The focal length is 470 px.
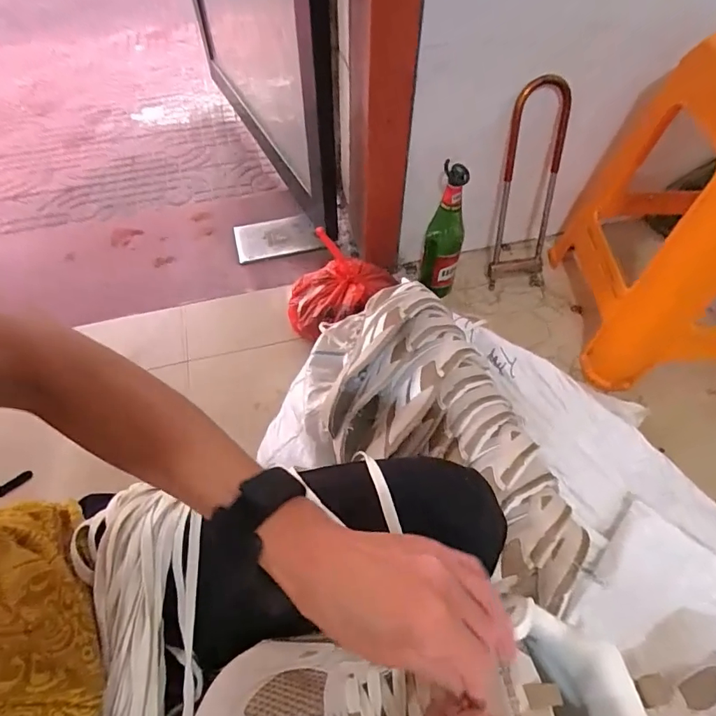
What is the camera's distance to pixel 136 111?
4.205 feet

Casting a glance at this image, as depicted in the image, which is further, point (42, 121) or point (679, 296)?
point (42, 121)

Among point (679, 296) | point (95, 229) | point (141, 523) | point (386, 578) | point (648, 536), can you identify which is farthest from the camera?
point (95, 229)

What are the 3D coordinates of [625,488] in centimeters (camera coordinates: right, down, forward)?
(37.6, 18.3, 68.3)

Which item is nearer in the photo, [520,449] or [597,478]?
[520,449]

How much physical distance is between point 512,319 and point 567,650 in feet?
2.354

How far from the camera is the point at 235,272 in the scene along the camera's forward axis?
3.429 ft

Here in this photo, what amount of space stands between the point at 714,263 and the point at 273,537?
2.374 ft

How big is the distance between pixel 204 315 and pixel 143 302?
22.7 centimetres

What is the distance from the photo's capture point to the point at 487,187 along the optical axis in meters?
0.966

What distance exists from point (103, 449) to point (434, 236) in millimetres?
720

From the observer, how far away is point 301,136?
4.428 feet

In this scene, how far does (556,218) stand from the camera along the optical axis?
43.95 inches

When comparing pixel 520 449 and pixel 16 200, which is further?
pixel 16 200

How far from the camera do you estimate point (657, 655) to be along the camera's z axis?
573 millimetres

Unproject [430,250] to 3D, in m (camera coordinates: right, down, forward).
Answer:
(0.139, -0.207, 0.901)

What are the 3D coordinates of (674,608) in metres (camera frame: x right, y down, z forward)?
(0.401, 0.316, 0.619)

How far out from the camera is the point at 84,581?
13.61 inches

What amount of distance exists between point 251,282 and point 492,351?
559 millimetres

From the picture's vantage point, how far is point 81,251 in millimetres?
1057

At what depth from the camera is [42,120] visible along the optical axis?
1.180 m

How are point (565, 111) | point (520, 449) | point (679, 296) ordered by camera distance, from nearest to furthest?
point (520, 449), point (679, 296), point (565, 111)

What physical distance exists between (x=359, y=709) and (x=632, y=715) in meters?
0.169
